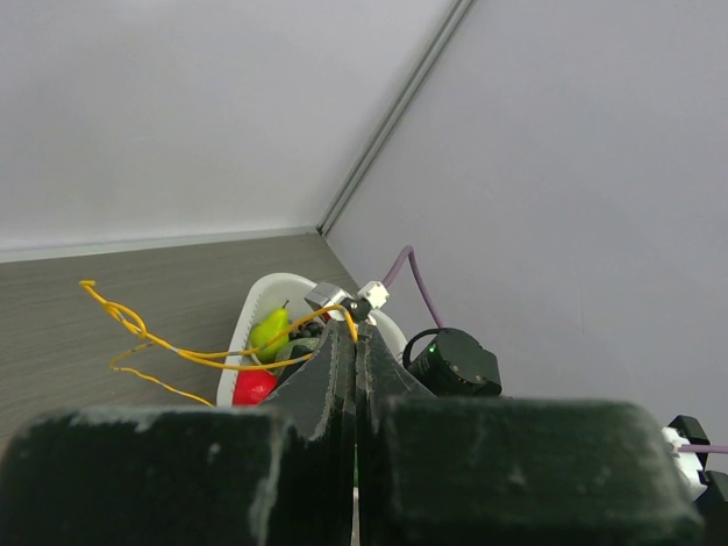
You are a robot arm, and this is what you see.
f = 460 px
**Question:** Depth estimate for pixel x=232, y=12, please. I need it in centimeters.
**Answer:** around 63.8 cm

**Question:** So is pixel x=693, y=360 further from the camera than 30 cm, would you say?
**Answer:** yes

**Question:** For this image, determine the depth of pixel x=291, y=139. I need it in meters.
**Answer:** around 0.900 m

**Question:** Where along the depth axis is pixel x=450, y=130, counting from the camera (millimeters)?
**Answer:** around 929 mm

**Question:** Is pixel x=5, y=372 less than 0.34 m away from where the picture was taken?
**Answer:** no

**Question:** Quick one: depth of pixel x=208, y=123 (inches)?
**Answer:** around 29.8 in

